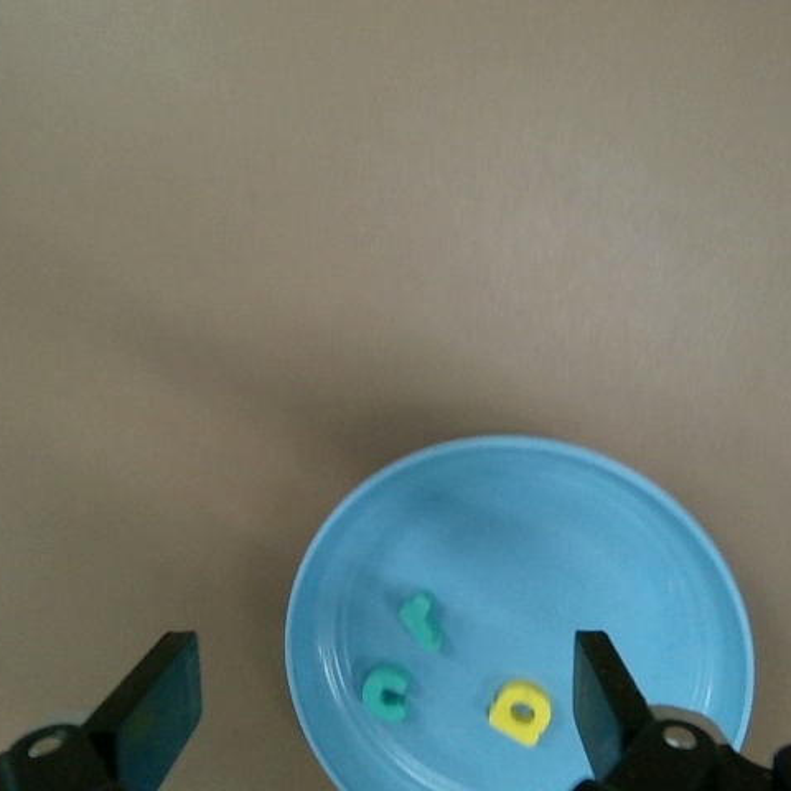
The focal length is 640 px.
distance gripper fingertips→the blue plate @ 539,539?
13.2 centimeters

